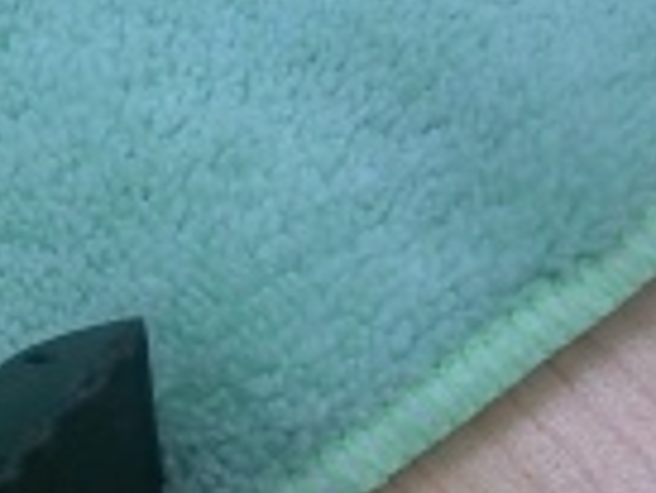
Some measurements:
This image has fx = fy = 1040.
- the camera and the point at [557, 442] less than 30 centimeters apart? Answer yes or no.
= Yes.
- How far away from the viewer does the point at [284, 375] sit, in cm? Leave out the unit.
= 11.0
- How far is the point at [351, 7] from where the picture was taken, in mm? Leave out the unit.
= 131
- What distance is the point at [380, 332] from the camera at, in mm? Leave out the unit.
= 111
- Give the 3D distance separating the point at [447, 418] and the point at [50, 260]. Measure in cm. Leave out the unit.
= 4.6
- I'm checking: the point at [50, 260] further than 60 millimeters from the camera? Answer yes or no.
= Yes.
